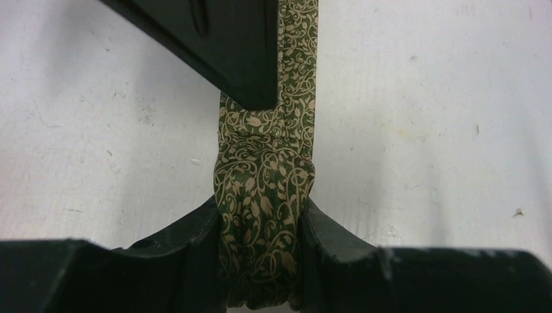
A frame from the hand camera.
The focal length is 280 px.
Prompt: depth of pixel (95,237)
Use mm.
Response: roughly 149 mm

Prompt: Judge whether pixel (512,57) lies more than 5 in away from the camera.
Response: yes

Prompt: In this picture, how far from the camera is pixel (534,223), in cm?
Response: roughly 15.0 cm

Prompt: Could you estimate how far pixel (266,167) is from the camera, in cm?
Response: roughly 11.7 cm

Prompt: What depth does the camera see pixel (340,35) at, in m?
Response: roughly 0.182 m

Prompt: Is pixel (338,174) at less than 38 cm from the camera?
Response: yes

